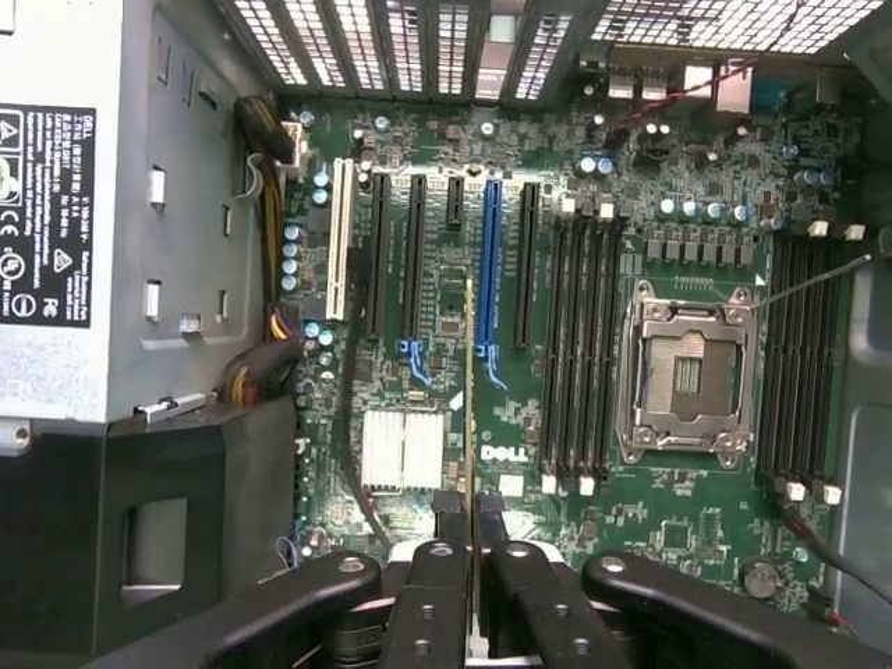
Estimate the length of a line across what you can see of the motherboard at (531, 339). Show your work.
Real size ≈ 30.6 cm
Endpoints: (302, 327), (841, 356)
Apparent size = sqrt((841 - 302)^2 + (356 - 327)^2) = 540 px
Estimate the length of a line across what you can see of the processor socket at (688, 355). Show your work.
Real size ≈ 8.3 cm
Endpoints: (683, 451), (691, 303)
Apparent size = sqrt((691 - 683)^2 + (451 - 303)^2) = 148 px
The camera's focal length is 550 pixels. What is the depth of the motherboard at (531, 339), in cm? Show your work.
Distance from the camera = focal length * real size / apparent size = 550 * 30.6 / 540 = 31.2 cm
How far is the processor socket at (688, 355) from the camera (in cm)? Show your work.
Distance from the camera = focal length * real size / apparent size = 550 * 8.3 / 148 = 30.8 cm
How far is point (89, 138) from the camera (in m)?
0.161
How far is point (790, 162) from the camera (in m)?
0.310
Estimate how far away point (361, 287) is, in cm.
29.4
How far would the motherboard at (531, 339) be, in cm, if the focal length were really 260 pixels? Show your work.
Distance from the camera = focal length * real size / apparent size = 260 * 30.6 / 540 = 14.7 cm
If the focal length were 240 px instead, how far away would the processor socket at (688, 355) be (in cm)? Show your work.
Distance from the camera = focal length * real size / apparent size = 240 * 8.3 / 148 = 13.5 cm
